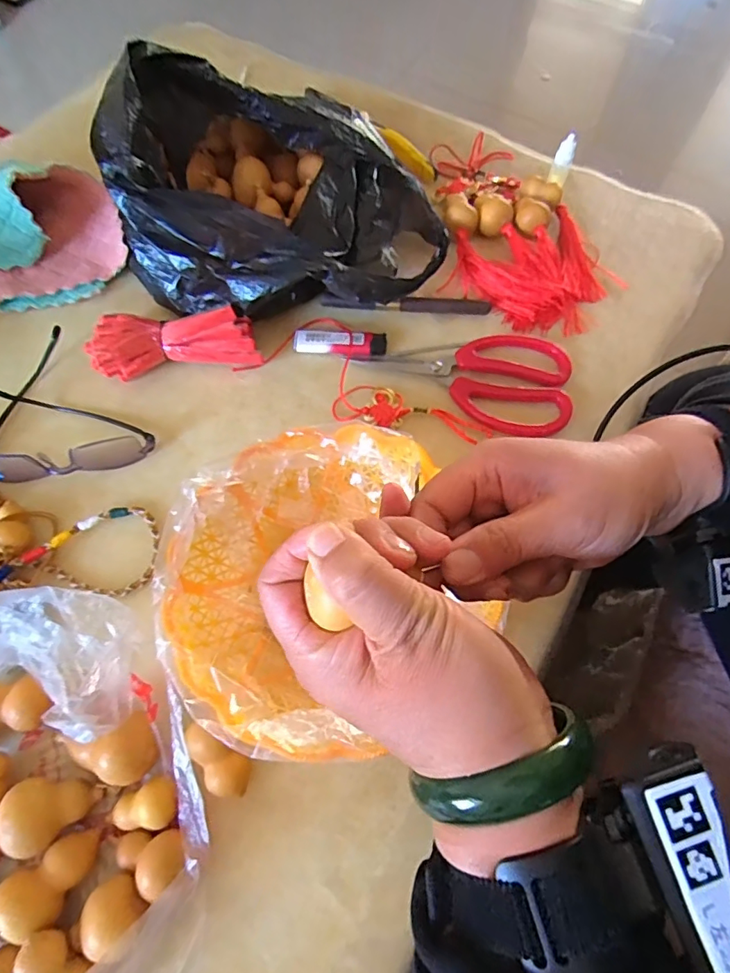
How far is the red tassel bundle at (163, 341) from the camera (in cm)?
43.1
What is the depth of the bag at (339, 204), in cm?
43.6
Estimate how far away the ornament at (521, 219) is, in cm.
50.2
